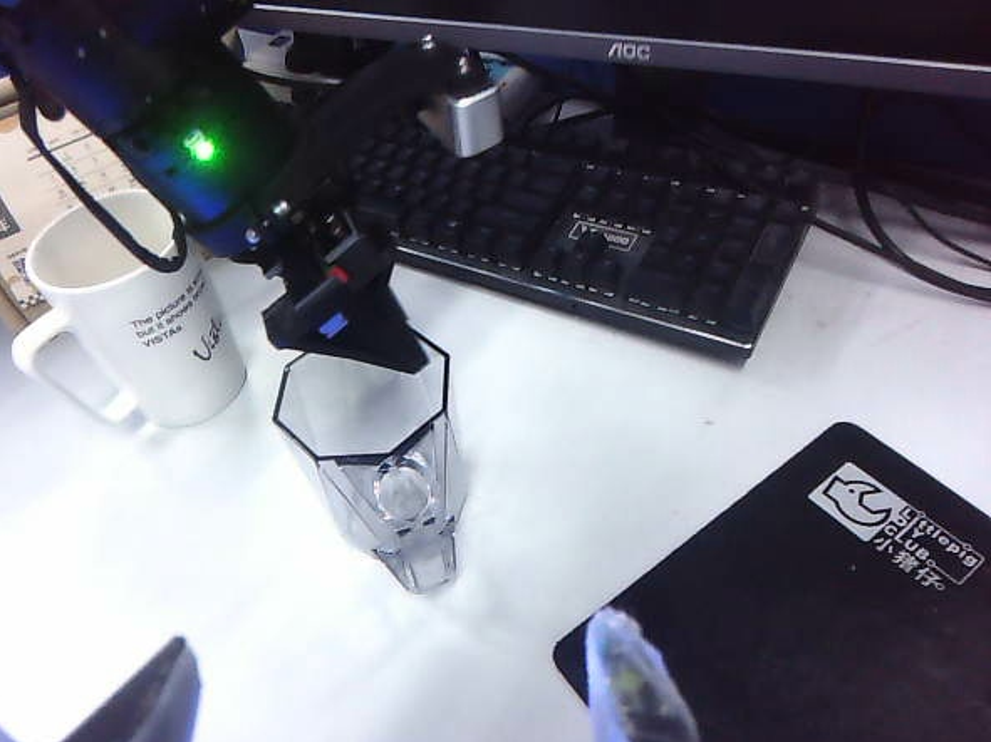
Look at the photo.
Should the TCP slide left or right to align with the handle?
Left

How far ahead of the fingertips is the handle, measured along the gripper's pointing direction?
278mm

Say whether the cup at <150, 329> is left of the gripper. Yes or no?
Yes

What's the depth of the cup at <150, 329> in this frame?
405mm

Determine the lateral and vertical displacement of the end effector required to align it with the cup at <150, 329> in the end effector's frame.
Left: 163mm, down: 123mm

